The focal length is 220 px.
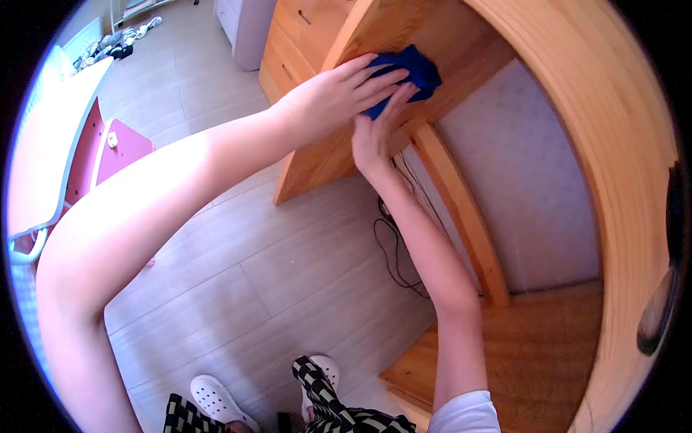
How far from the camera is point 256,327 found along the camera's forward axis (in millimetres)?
483

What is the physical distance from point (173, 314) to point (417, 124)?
0.795 meters

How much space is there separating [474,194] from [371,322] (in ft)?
1.523

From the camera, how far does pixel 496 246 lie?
519mm

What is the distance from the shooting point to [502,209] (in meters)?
0.492

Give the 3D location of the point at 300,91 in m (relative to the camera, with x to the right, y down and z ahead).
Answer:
(-0.042, -0.114, 0.175)

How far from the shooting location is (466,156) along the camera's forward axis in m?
0.508

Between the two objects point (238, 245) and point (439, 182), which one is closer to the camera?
point (238, 245)

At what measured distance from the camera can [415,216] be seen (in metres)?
0.288

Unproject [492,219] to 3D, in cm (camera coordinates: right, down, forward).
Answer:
(39.4, 0.4, 51.2)

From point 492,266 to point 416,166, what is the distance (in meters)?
0.417

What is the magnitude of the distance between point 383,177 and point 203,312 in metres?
0.517

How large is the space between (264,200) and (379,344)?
54.0cm

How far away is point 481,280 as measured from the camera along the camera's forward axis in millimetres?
560

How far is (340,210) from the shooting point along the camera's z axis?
2.168 feet

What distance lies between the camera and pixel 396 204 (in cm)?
29.9

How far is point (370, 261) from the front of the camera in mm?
660

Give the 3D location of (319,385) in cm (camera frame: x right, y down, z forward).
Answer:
(-4.5, 27.2, 28.4)

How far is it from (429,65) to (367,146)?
150 mm
